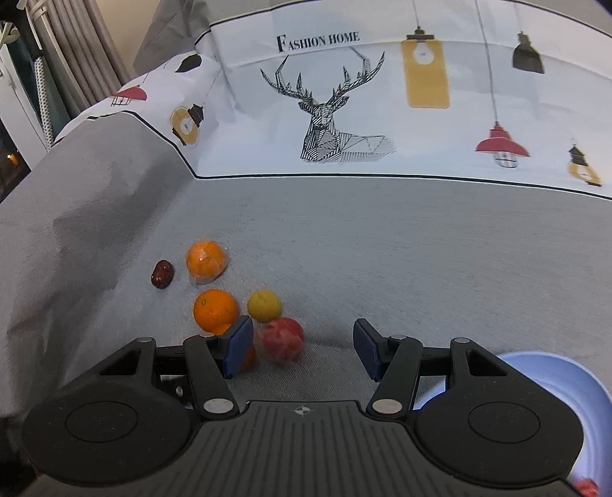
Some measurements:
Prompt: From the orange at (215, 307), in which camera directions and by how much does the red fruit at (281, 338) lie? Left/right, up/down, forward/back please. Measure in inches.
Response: 2.2 inches to the right, then 0.6 inches down, then 1.1 inches back

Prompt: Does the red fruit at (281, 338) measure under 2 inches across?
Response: yes

